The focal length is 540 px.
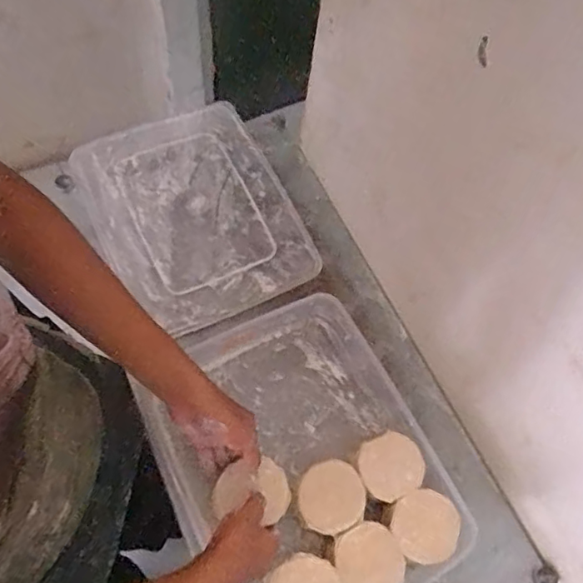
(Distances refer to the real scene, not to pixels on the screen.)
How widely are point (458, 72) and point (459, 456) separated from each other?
0.48 meters

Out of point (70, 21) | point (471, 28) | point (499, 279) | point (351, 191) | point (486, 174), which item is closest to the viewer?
point (471, 28)

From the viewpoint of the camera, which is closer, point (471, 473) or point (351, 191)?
point (471, 473)

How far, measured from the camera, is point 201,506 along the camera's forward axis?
0.66 m

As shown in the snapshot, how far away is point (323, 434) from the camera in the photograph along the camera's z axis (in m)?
0.71

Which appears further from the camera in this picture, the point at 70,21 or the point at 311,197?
the point at 70,21

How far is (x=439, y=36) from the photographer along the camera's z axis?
0.49m

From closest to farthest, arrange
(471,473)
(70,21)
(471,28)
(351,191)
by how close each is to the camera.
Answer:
1. (471,28)
2. (471,473)
3. (351,191)
4. (70,21)

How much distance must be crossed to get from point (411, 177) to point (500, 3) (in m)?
0.25

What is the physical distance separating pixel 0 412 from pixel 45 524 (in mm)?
170

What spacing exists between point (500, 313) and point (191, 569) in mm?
397

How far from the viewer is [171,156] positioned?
847 millimetres

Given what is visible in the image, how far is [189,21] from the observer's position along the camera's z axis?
154.5 centimetres

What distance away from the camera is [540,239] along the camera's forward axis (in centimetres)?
48.6

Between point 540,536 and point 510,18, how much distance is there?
582 millimetres

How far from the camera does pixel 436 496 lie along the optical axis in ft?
2.08

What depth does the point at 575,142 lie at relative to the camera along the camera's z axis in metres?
0.42

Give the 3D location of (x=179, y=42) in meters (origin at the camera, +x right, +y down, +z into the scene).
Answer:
(-0.331, -0.738, 1.596)

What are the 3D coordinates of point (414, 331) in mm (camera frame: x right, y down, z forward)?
(176, 58, 774)

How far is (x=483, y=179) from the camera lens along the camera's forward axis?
0.52m

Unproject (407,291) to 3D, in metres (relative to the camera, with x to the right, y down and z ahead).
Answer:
(0.163, -0.001, 0.757)

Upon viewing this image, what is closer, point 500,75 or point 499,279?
point 500,75

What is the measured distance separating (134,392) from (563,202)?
540 mm
